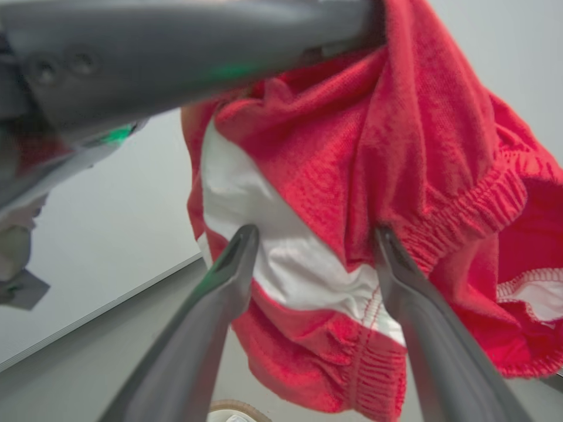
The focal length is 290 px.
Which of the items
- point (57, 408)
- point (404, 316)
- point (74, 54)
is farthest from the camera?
point (57, 408)

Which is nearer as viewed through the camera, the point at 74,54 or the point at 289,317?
the point at 74,54

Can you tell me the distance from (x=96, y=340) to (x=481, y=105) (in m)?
0.75

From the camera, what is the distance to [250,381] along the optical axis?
1.794ft

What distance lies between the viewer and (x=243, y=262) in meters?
0.09

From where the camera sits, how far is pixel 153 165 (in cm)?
55.5

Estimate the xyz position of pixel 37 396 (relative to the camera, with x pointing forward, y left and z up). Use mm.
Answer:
(513, 426, -325)

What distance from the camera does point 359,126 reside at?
91 millimetres

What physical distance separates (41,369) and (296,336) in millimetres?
671

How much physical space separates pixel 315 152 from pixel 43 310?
0.62 meters

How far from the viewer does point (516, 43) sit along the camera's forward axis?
14.96 inches

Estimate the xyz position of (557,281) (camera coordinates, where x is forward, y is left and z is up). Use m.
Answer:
(0.112, -0.119, -0.030)

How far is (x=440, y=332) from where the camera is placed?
0.208ft

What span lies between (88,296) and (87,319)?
55 millimetres

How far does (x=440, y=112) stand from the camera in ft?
0.28

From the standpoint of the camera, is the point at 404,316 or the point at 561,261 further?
the point at 561,261

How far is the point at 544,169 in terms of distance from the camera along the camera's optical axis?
95 millimetres

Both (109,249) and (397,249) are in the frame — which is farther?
(109,249)

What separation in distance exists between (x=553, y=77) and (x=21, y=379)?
1.01 meters

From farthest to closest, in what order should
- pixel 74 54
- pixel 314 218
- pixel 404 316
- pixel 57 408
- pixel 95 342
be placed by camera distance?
pixel 95 342 > pixel 57 408 > pixel 314 218 > pixel 404 316 > pixel 74 54

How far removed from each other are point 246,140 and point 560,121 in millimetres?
515

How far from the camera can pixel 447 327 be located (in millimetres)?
64

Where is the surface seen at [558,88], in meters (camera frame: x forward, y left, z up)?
(0.368, -0.395, 0.176)
